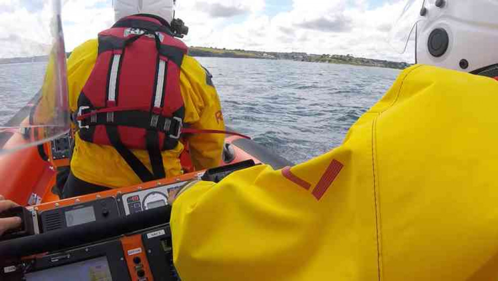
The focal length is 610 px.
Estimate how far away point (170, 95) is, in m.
1.79
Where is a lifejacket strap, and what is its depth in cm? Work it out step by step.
Location: (129, 120)
Edge pixels: (78, 115), (181, 125)
Size in pixels = √((181 - 78)² + (125 - 115)²) = 103 px
True size ≈ 30.5 cm
Distance = focal length × true size / size in pixels = 610 × 30.5 / 103 = 180.6 cm
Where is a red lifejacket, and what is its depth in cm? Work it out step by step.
Location: (135, 92)
Edge pixels: (138, 176), (139, 15)
Size in pixels = √((139 - 138)² + (176 - 15)²) = 161 px
True size ≈ 47.0 cm
Distance = focal length × true size / size in pixels = 610 × 47.0 / 161 = 178.1 cm
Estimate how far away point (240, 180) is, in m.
1.16
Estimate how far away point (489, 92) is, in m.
1.03
